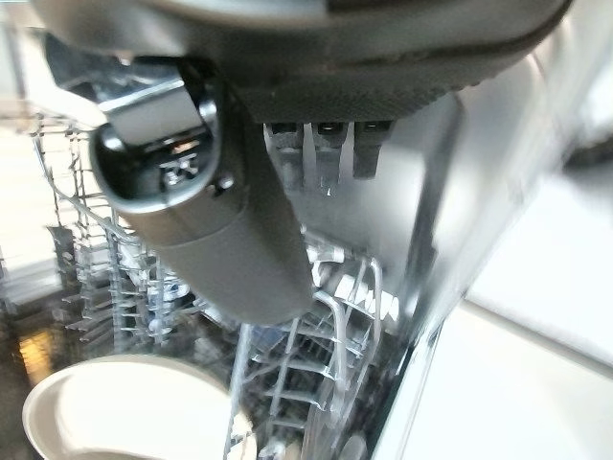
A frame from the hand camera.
Measure how far pixel 305,91 and pixel 326,26 are from each other. (in cm) Tell me briefly. Estimated: 1.7cm.
From the viewpoint of this shot, is pixel 114,180 under 7.3cm away? Yes.
Need the farther of pixel 562,112 and pixel 166,216 from the camera. Tell me briefly. It's pixel 562,112.
Report the point-to-point distance between pixel 114,180 and pixel 166,216. (in cm) Tell me briefly. Somewhere around 1.1cm.
Compare pixel 400,241 with pixel 305,91: which one is closer to the camera? Tell me briefly. It's pixel 305,91.
Is it pixel 326,26 or pixel 261,189 that's closer to the camera? Tell me briefly. Pixel 326,26 is closer.
distance from pixel 261,189 to pixel 400,241 in cm? Tell me briefly. About 19.0cm apart.
